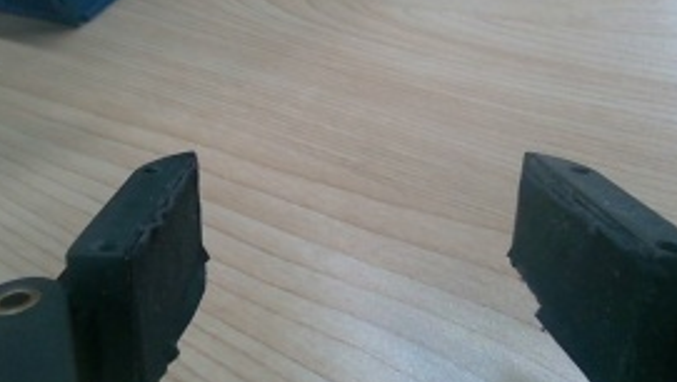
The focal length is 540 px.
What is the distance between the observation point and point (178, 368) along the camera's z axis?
153 millimetres

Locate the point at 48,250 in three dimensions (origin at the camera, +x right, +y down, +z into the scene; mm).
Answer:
(-105, 22, 193)

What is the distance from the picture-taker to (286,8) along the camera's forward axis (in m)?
0.265

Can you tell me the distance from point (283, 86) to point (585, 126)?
116mm

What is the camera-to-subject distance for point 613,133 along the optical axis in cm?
17.5

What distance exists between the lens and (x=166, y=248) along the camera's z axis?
77mm

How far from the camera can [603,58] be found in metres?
0.197

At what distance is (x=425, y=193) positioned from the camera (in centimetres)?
17.5

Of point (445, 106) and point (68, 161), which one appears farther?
point (68, 161)

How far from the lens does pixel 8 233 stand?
20.3 centimetres

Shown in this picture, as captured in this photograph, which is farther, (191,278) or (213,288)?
(213,288)

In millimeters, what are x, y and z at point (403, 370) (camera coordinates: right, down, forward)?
(16, 45, 141)

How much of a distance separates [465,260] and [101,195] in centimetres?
13.8

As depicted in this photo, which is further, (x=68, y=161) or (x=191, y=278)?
(x=68, y=161)

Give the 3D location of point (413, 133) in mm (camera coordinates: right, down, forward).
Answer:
(26, -21, 193)

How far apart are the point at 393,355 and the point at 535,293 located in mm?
60

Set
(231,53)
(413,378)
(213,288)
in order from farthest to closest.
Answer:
(231,53), (213,288), (413,378)

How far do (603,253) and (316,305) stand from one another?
9.5 centimetres

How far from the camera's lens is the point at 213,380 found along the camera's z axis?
149mm

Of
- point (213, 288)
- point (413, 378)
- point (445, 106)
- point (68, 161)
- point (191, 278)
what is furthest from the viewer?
point (68, 161)

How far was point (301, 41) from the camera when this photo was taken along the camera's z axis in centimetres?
24.4

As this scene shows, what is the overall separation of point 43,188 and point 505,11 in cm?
20.5

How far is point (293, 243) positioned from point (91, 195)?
0.090m
